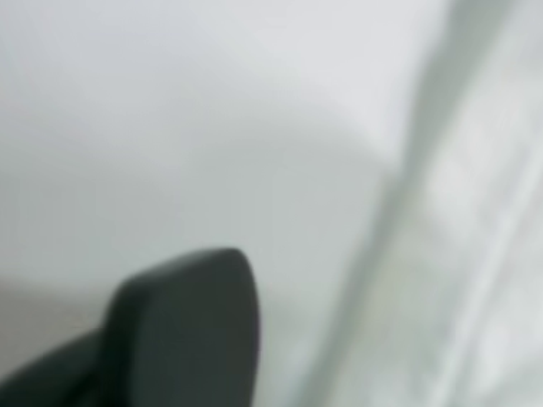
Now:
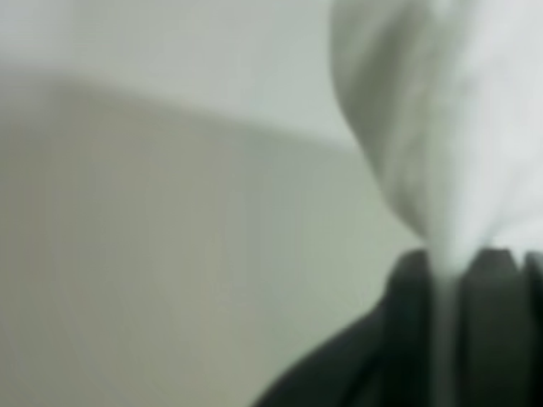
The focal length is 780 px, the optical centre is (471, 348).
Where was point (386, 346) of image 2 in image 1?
on the gripper
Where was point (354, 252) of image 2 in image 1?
out of view
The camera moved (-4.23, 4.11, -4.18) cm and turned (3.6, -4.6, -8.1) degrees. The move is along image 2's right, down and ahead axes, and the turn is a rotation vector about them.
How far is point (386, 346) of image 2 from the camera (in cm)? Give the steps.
In image 1: it moves with the camera, so can't triangulate
Depth by eye ≈ 9.6 cm
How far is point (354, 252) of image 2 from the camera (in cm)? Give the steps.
In image 1: out of view, so can't triangulate
Depth by eye ≈ 17.8 cm
